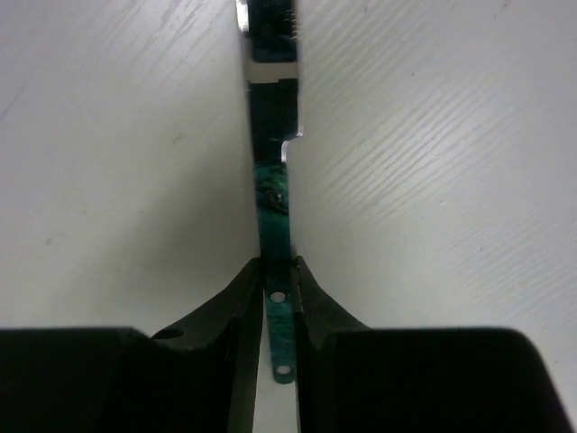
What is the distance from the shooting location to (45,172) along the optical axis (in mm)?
126

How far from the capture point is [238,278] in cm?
11.8

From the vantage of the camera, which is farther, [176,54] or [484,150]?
[484,150]

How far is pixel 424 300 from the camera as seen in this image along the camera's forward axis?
0.174 metres

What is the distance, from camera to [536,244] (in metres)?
0.165

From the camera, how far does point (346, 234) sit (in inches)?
5.96

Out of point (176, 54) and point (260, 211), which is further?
point (260, 211)

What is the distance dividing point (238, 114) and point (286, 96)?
1.8cm

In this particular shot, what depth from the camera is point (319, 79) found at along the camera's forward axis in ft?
0.399

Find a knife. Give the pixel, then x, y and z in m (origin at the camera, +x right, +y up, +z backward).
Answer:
(272, 207), at (-0.007, 0.004, -0.134)

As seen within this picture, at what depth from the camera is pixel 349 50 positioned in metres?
0.118

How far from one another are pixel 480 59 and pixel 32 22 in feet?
0.475

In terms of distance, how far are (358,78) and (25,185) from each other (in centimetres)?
12.5

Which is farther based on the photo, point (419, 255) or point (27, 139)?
point (419, 255)

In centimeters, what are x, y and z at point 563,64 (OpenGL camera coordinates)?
(9.9, 5.6, -12.8)

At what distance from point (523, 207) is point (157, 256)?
158 mm

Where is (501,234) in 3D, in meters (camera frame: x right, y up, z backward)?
(0.096, -0.007, -0.160)

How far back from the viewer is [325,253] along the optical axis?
0.507 ft
